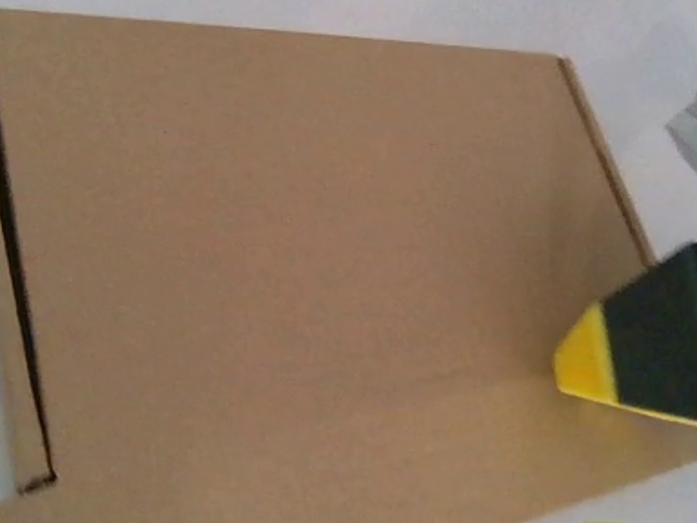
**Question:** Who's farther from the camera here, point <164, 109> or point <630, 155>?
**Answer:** point <630, 155>

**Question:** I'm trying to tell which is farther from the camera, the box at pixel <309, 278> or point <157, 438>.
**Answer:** box at pixel <309, 278>

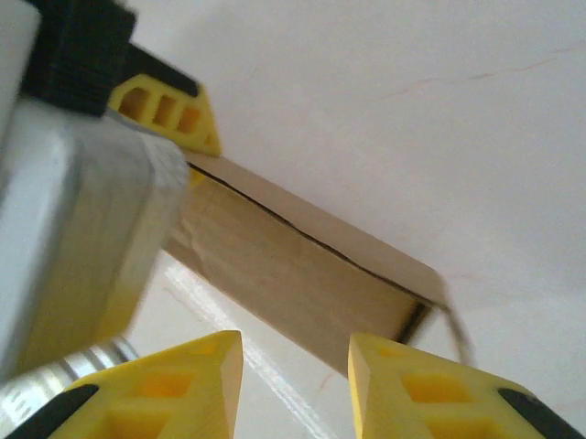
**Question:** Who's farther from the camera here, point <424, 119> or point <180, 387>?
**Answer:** point <424, 119>

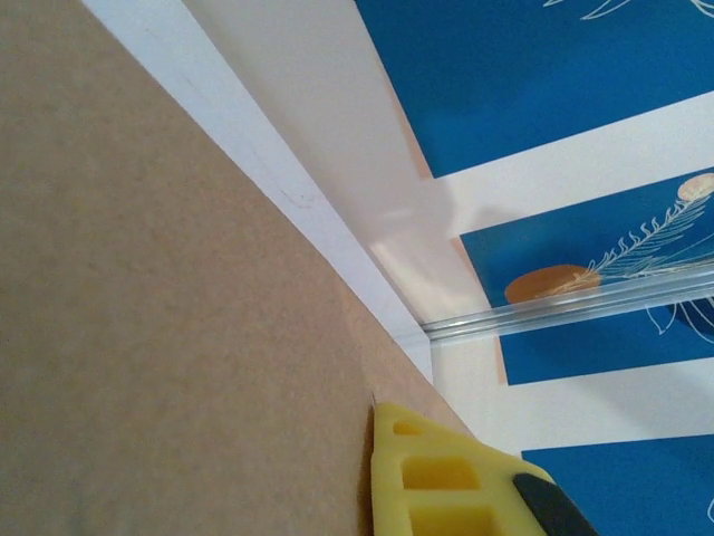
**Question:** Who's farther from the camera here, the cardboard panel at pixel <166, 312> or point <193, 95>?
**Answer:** point <193, 95>

